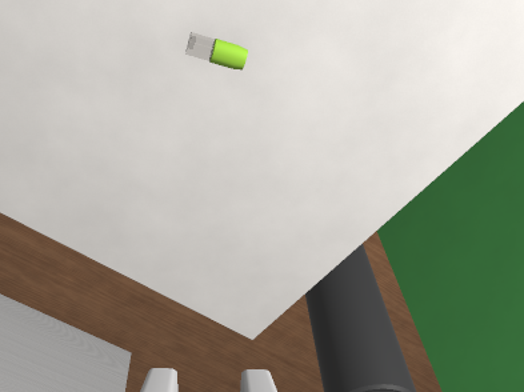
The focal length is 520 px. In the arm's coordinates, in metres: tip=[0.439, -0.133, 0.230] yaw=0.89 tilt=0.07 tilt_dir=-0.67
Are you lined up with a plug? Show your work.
Plug: at (216, 51)
Going straight down, the gripper lands at: (213, 32)
Gap right in the picture ≈ 0.002 m
Gap up in the picture ≈ -0.007 m
Picture right, in the arm's axes = (cos(yaw), sin(yaw)) = (cos(0.89), sin(0.89)) = (0.629, 0.777)
Picture up, in the arm's axes = (-sin(yaw), cos(yaw)) = (-0.777, 0.629)
Move = gap right × picture right + gap up × picture up = 0.002 × (0.629, 0.777) + (-0.007) × (-0.777, 0.629) = (0.007, -0.003) m
Target = tip + move = (0.439, -0.133) + (0.007, -0.003) = (0.446, -0.136) m
Distance to move = √(0.007² + (-0.003)²) = 0.008 m
Lined up (within 0.02 m)? 0.008 < 0.02, so yes
